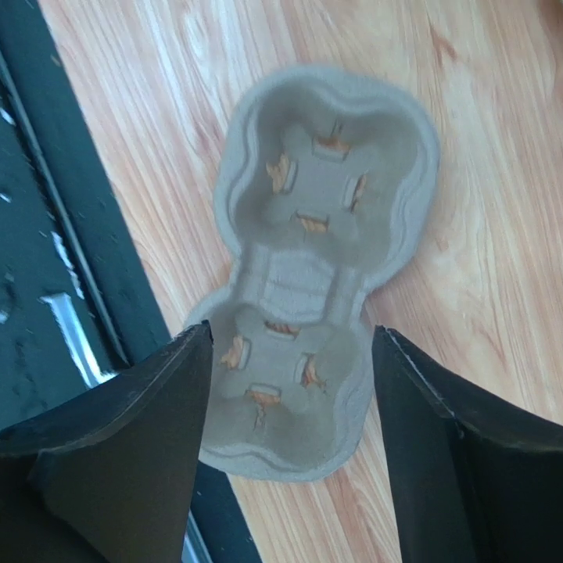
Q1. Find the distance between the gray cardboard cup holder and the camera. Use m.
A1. 0.293 m

